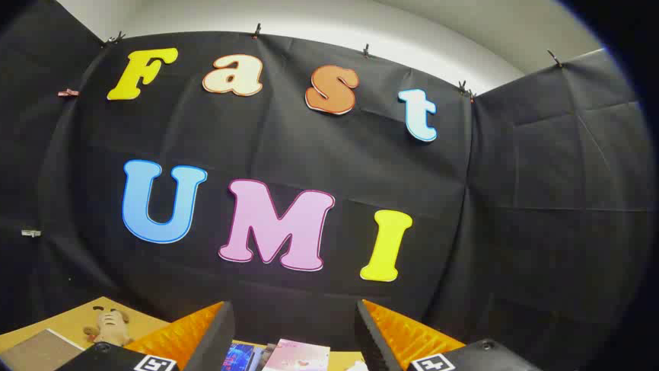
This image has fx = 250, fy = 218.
Operator: For the log: distance between point (x=299, y=335) and the stacked books @ (x=286, y=370)?
Robot: about 34.6 centimetres
Operator: need distance point (x=128, y=253) to point (x=320, y=270)
Robot: about 75.5 centimetres
Operator: how much further is point (x=138, y=307) than point (x=431, y=362) from the cam
Robot: about 61.2 centimetres
Operator: Let me know the depth of the stacked books @ (x=286, y=370).
Robot: about 43.7 centimetres
Operator: depth from camera for point (x=320, y=270)
Robot: about 81.4 centimetres
